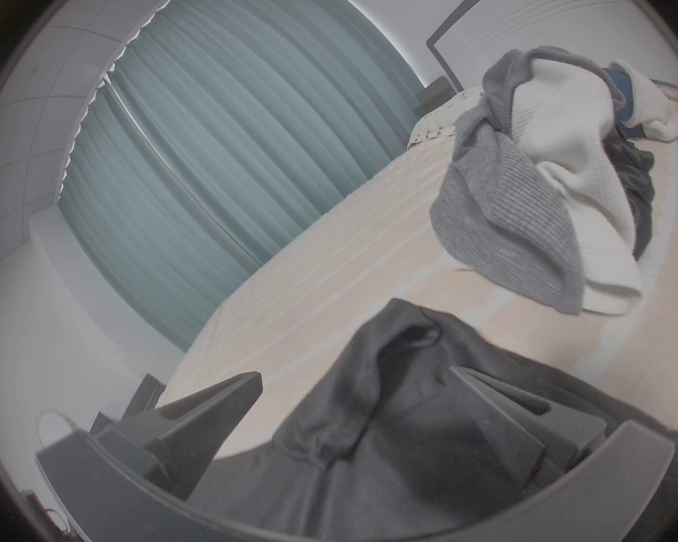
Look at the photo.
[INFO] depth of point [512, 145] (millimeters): 92
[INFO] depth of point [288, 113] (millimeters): 1035
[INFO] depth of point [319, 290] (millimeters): 331
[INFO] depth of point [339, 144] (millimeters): 1153
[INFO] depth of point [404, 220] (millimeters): 310
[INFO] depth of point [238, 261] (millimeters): 1434
